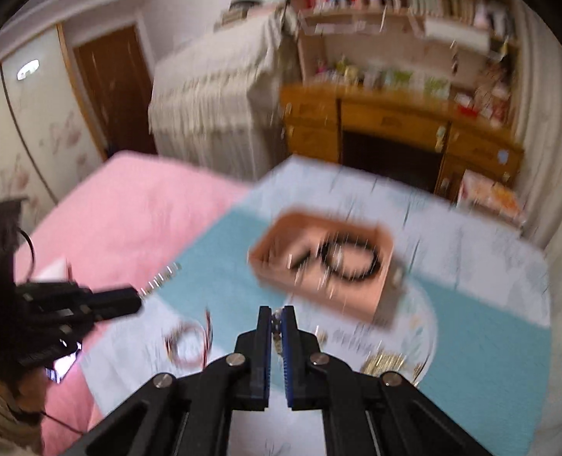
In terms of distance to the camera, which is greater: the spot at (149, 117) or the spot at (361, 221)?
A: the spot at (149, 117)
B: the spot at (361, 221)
A
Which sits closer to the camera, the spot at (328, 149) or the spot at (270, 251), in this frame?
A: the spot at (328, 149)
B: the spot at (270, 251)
B
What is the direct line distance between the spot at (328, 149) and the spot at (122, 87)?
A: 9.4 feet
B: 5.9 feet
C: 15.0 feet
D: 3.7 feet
A
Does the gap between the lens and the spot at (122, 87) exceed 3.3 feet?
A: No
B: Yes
B
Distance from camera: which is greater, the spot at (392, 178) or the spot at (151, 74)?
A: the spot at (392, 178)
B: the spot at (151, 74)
B
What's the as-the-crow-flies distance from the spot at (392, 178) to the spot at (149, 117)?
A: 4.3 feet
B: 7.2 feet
B
